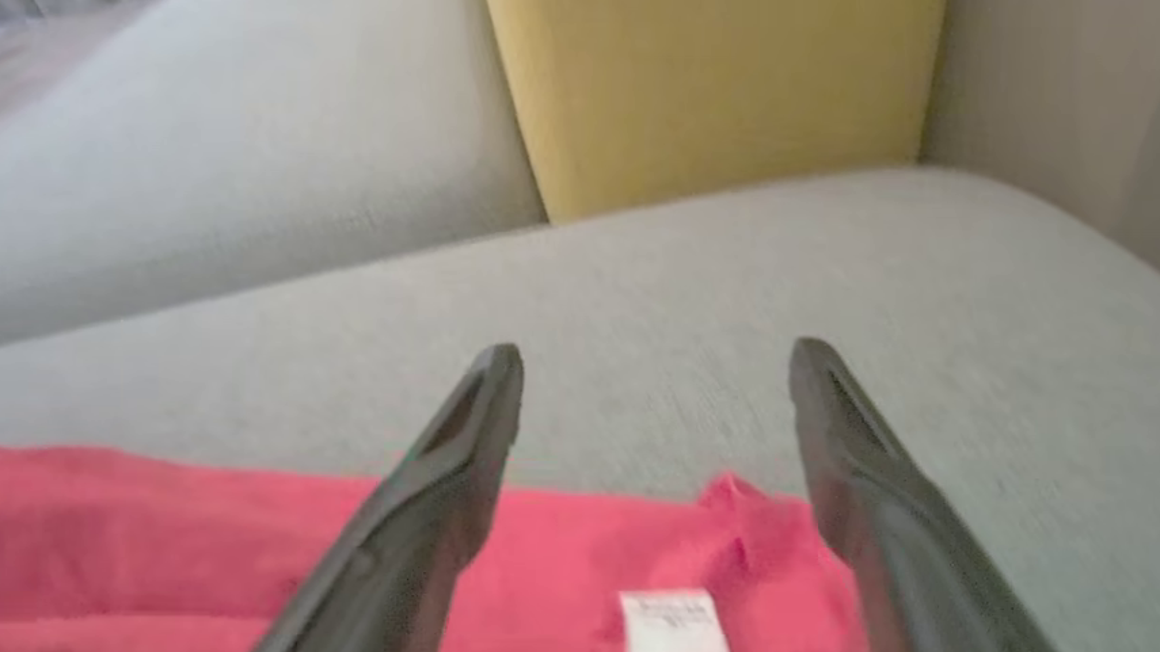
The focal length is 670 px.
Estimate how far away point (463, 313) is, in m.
0.323
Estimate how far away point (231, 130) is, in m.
0.567
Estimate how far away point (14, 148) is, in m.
0.602
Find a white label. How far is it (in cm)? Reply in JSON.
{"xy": [670, 632], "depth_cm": 17.7}
